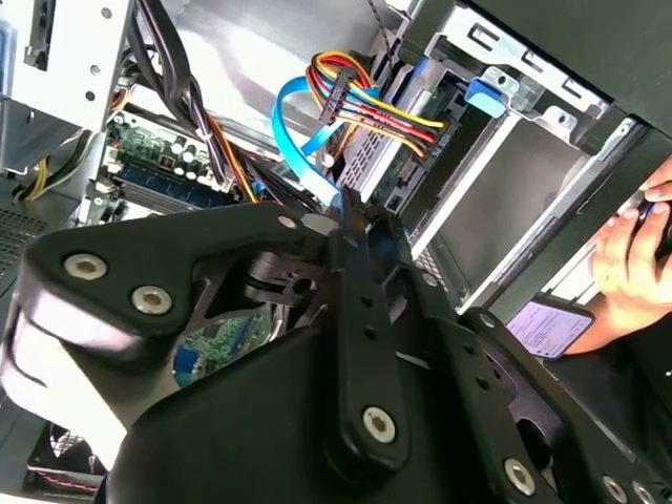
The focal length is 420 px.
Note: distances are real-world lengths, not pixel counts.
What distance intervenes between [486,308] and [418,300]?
122mm

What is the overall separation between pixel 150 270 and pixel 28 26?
12.1 centimetres

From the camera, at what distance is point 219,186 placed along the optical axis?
309 mm

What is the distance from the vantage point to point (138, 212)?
1.119ft

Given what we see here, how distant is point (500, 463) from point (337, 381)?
30 millimetres

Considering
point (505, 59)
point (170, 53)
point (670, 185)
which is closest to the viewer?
point (505, 59)

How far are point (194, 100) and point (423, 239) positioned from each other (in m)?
0.152

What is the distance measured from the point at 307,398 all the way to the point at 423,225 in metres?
0.152

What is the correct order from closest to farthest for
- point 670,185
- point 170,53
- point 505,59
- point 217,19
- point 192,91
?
point 505,59 < point 170,53 < point 192,91 < point 217,19 < point 670,185

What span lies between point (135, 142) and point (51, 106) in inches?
6.40

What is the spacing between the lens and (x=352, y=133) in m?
0.257

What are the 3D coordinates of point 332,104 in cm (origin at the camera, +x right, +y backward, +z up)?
(-0.1, -17.3, 6.0)

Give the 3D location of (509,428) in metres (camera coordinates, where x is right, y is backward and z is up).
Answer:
(0.033, -0.078, -0.034)

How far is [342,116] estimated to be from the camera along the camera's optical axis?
0.178 m

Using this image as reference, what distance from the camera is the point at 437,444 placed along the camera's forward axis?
0.077m

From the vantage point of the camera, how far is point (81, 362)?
0.067m

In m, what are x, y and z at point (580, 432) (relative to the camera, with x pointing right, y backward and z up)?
(0.054, -0.091, -0.041)

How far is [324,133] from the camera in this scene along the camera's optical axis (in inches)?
10.89

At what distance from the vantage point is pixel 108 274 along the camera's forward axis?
7.1 cm

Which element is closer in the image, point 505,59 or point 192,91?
point 505,59

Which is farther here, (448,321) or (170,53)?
(170,53)

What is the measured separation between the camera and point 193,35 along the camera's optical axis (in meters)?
0.287

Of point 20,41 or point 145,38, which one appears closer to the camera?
point 20,41
